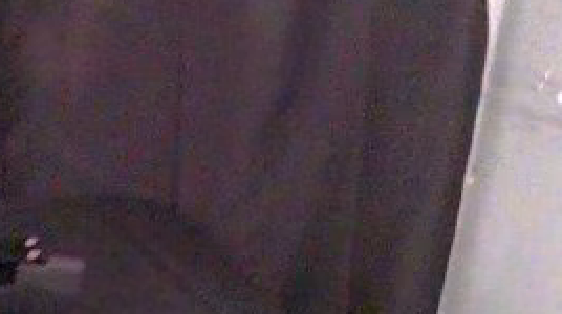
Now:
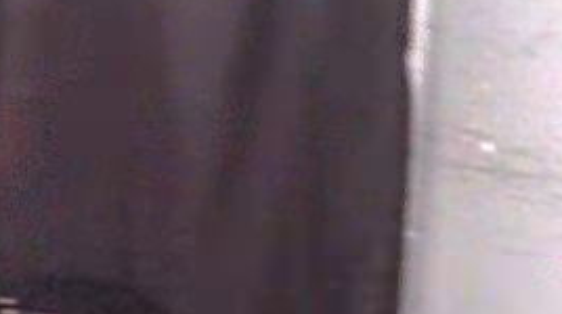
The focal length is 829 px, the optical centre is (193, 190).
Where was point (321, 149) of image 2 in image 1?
[385, 83]
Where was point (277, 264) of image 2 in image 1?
[326, 198]
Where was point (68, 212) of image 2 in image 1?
[115, 128]
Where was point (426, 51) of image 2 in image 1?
out of view
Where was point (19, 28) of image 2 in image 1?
out of view
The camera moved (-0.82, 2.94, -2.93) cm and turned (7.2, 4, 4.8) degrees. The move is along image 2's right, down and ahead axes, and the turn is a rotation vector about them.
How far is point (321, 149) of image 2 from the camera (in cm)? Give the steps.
Same point in image 1: (385, 83)
Lens distortion: small
With the camera's turn undone = (385, 83) rotated by (-7.2, -4, -4.8) degrees = (318, 175)
Disparity in y = 175 - 149 = 26 px
Pixels from centre = 175 - 190 = -15 px
Depth = (focal length * move down - pixels from centre * move ahead) / disparity = (829 * 2.94 - (-15) * (-2.93)) / 26 = (2437.26 - 43.95) / 26 = 2393.31 / 26 = 92.1 cm
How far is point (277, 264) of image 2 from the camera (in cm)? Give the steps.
Same point in image 1: (326, 198)
Lens distortion: small
With the camera's turn undone = (326, 198) rotated by (-7.2, -4, -4.8) degrees = (273, 293)
Disparity in y = 293 - 264 = 29 px
Pixels from centre = 293 - 190 = 103 px
Depth = (focal length * move down - pixels from centre * move ahead) / disparity = (829 * 2.94 - 103 * (-2.93)) / 29 = (2437.26 - (-301.79)) / 29 = 2739.05 / 29 = 94.5 cm
